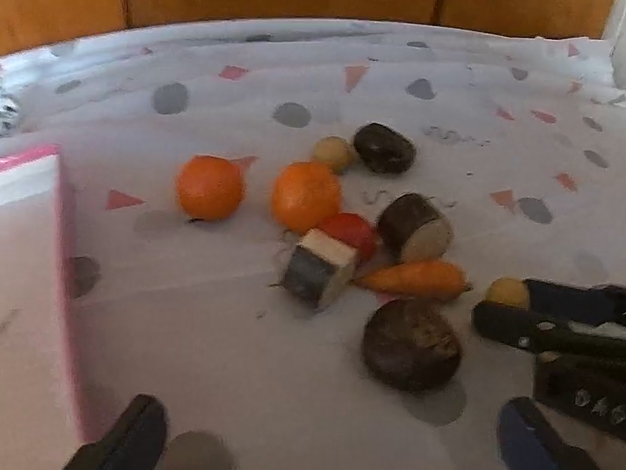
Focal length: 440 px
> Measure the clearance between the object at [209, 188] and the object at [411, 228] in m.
0.08 m
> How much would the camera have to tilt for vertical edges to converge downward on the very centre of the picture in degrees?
47 deg
